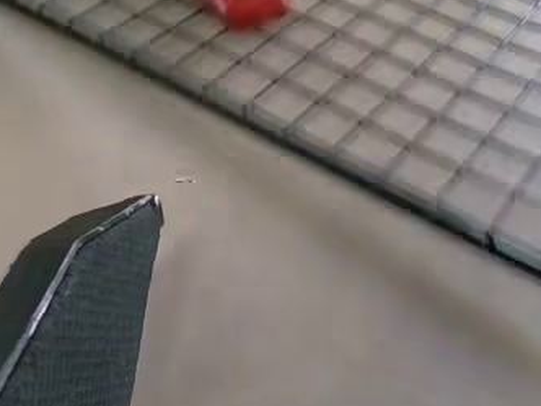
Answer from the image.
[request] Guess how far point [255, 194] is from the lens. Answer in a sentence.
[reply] The depth of point [255, 194] is 15 centimeters.
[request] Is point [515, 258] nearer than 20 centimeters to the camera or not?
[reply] Yes.
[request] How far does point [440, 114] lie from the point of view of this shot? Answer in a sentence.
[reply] Along the camera's viewing axis, point [440, 114] is 16 centimeters out.
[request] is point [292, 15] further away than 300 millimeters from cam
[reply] No.
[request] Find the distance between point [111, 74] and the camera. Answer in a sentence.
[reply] The depth of point [111, 74] is 18 centimeters.
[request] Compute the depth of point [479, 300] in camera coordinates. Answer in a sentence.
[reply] The camera sees point [479, 300] at a depth of 12 centimeters.
